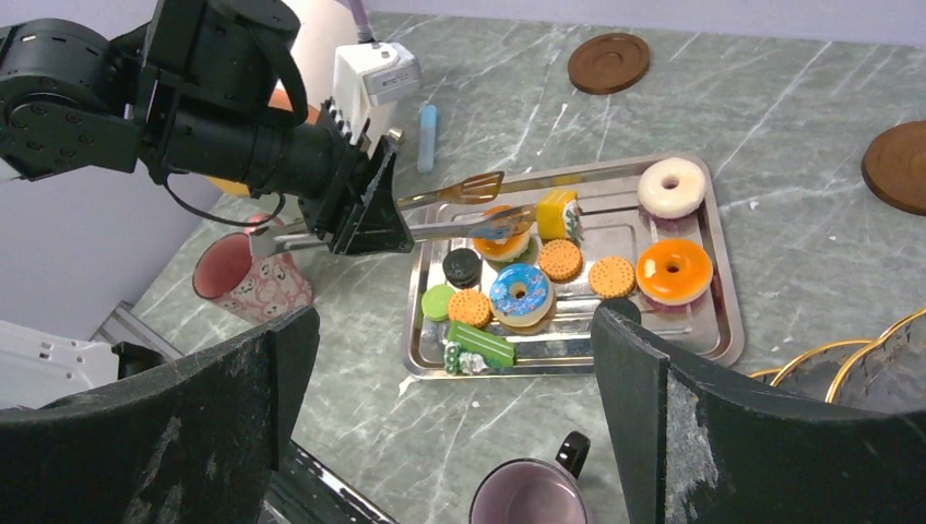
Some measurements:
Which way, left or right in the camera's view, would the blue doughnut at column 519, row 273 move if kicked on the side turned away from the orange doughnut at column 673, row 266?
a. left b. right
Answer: b. right
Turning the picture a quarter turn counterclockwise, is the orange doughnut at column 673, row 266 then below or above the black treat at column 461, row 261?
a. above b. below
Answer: a. above
